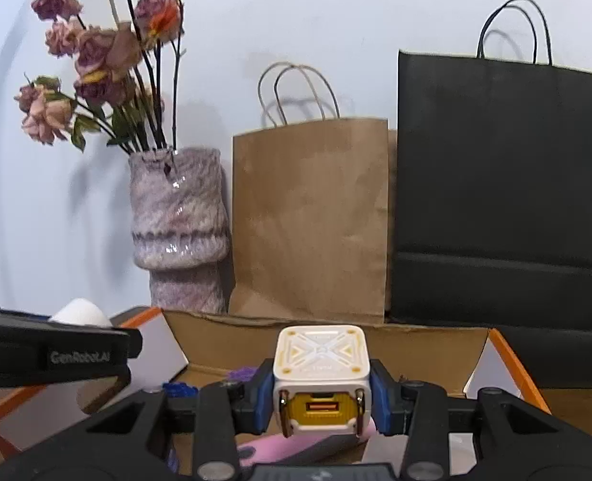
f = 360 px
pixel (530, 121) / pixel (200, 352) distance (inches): 15.8
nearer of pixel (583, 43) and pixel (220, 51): pixel (583, 43)
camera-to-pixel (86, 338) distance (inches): 5.1
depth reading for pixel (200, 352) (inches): 13.7
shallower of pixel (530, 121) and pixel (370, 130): pixel (530, 121)
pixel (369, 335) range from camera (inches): 11.7
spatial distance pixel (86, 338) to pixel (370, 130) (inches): 13.4
